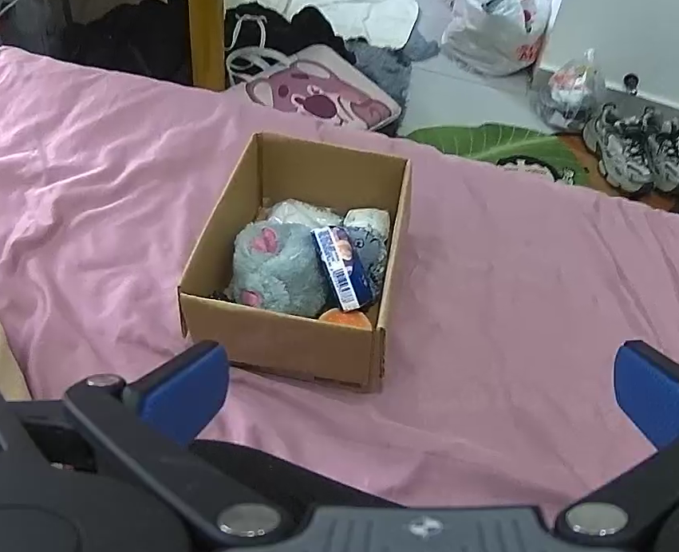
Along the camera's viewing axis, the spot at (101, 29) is 1.30 m out.
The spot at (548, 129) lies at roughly 1.40 m from the camera.
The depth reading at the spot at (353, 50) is 1.53 m.
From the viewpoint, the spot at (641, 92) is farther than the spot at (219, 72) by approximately 0.20 m.
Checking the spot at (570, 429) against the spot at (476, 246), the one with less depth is the spot at (570, 429).
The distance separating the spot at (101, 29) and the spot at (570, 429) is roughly 1.36 m.
